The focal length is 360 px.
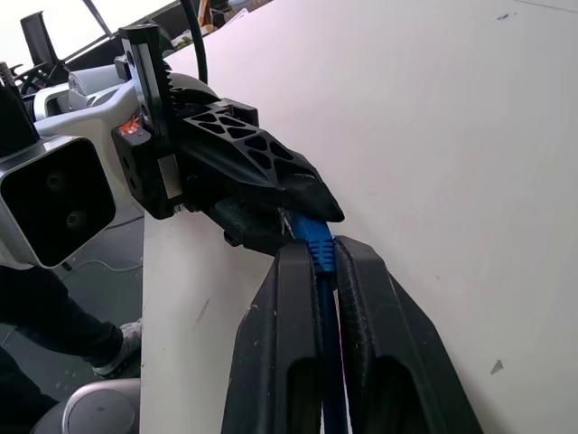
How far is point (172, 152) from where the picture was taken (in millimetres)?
138

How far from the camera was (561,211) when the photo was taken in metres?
0.170

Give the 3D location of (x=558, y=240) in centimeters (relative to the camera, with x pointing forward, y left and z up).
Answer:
(16.2, -12.6, -1.0)

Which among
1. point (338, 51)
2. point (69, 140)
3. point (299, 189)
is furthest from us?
point (338, 51)

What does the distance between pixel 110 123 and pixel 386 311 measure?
0.136m

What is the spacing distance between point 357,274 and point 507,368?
0.106m

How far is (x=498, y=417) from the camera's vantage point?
5.02 inches

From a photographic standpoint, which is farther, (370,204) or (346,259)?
(370,204)

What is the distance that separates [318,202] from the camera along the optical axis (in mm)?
105

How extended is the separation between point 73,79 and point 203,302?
5.66 inches

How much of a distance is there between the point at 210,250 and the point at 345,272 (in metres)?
0.182

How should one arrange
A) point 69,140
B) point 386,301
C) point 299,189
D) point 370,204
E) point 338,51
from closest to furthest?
point 386,301 → point 299,189 → point 69,140 → point 370,204 → point 338,51

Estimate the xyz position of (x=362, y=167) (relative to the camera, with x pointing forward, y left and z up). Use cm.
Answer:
(24.4, -5.3, 3.4)

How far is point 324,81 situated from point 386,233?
206 mm

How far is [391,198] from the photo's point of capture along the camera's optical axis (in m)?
0.216

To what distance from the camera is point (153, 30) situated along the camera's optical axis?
121 mm

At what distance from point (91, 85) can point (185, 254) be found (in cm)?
12.3

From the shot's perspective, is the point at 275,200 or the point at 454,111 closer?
the point at 275,200

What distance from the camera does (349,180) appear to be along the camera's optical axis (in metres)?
0.241

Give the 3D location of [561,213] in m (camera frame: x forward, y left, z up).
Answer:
(0.169, -0.133, 0.002)

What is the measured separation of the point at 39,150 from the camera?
0.418 ft

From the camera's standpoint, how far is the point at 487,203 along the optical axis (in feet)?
0.617
